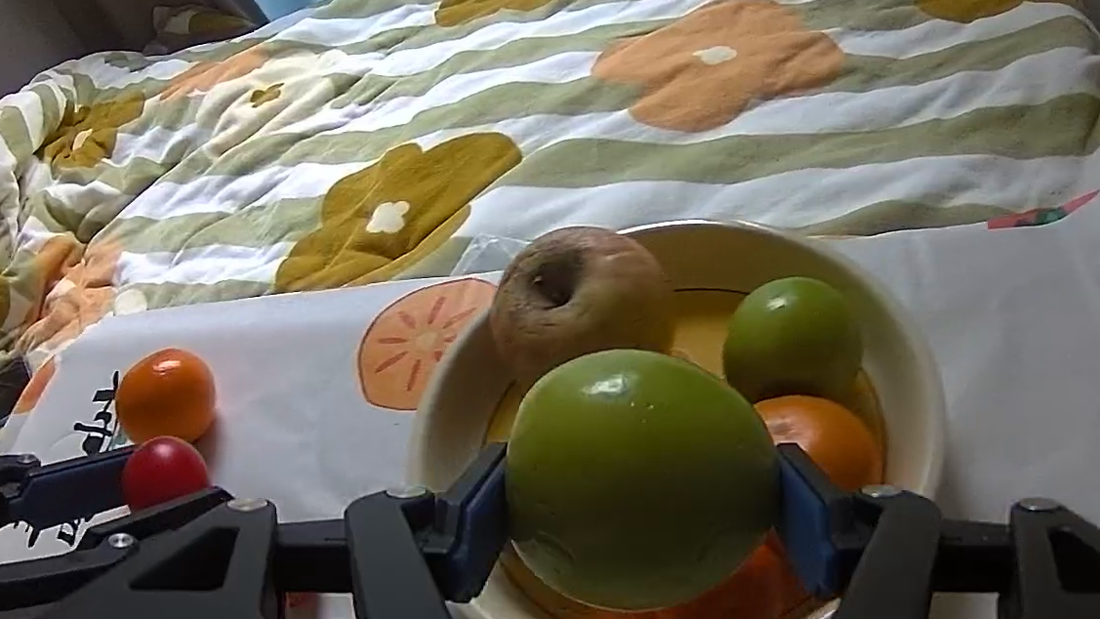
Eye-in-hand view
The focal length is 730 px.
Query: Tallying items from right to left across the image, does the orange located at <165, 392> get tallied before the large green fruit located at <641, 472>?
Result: no
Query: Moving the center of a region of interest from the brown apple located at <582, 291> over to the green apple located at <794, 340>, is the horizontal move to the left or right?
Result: right
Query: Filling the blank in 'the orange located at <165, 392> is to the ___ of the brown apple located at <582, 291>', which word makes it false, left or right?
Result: right
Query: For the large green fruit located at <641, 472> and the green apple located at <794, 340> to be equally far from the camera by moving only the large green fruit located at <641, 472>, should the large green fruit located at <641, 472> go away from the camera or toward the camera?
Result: away from the camera
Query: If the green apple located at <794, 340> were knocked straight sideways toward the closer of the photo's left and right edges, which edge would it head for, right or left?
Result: right
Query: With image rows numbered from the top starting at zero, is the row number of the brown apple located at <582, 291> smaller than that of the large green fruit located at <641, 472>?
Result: yes
